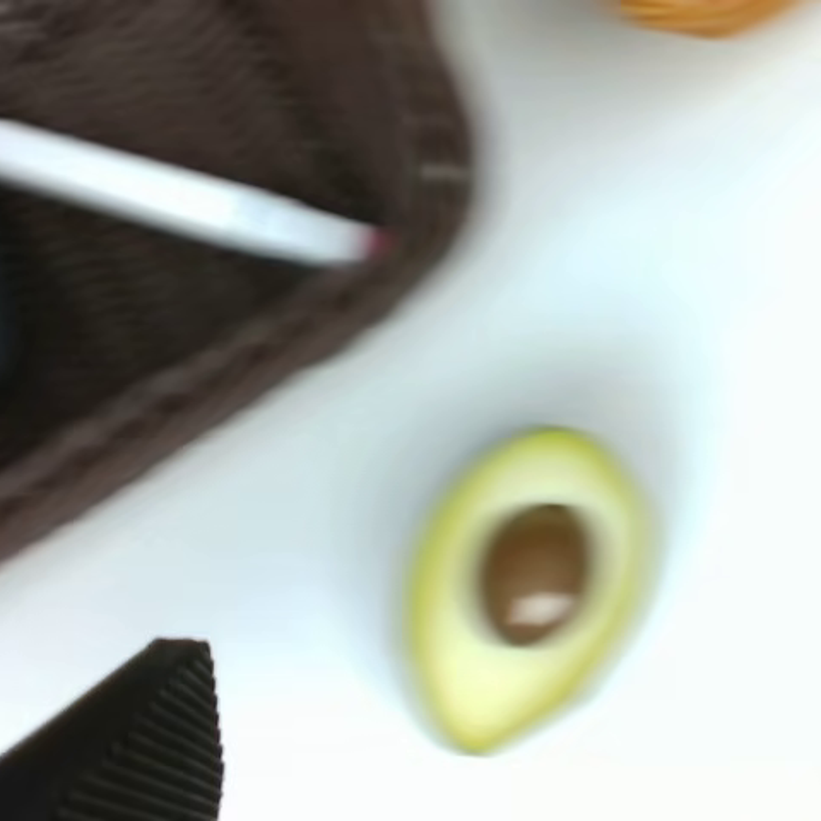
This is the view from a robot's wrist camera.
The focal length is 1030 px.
Query: If the hand keeps moving straight where it points, how far until the fingertips are level with the blurred marker (cm)?
Result: 19.3 cm
Query: Before grasping the blurred marker, does the gripper need to go left?
Result: yes
